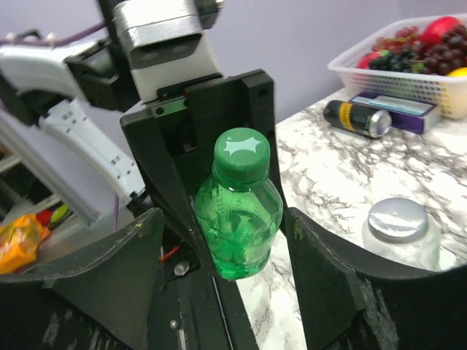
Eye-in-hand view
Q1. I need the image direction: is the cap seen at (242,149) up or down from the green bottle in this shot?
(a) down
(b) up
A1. b

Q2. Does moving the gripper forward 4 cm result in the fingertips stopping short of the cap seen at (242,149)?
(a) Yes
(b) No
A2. b

